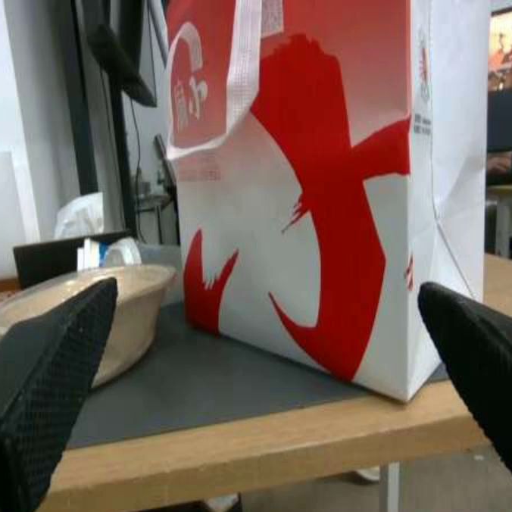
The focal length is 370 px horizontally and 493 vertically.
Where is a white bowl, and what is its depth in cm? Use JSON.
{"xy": [35, 300], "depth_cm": 38.3}
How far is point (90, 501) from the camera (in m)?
0.234
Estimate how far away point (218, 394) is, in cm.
31.2
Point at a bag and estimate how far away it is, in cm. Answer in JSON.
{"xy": [328, 137], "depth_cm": 26.4}
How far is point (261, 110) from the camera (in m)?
0.303
